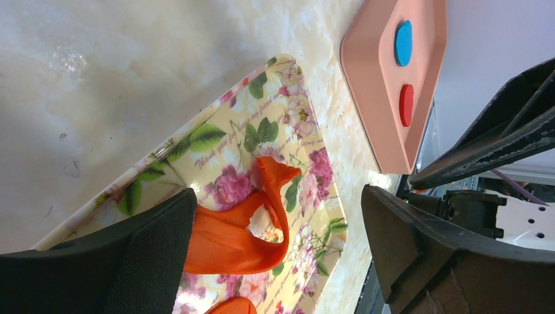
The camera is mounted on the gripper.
Comparing point (x=295, y=187) with the dough at pixel (x=229, y=235), the nearer to the camera is the dough at pixel (x=229, y=235).
The photo places point (x=214, y=58) at a depth of 0.163 metres.
In this image, the depth of point (x=377, y=150) is roughly 0.377 metres.
Point (x=315, y=280) lies at roughly 0.274 metres from the camera.
Relative to the camera, point (x=497, y=203) sits at a depth of 0.401 metres.
The camera's distance to point (x=221, y=203) comes out to 0.172 metres.
Looking through the camera, point (x=479, y=44) is about 0.534 metres away.
